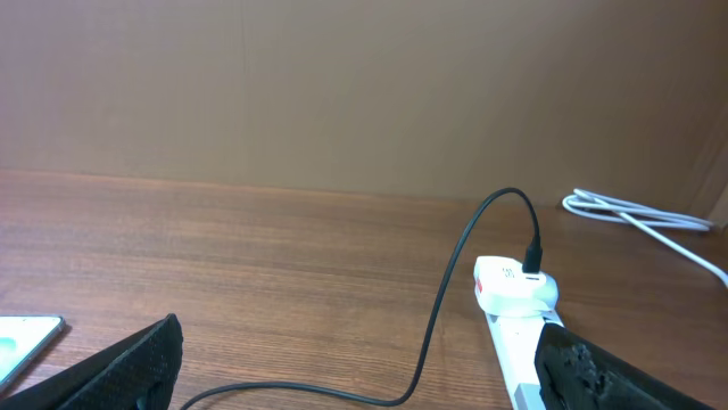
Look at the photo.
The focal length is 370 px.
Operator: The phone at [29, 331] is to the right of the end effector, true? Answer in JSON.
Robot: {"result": false}
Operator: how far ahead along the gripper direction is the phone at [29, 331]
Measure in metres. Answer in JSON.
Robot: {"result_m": 0.168}
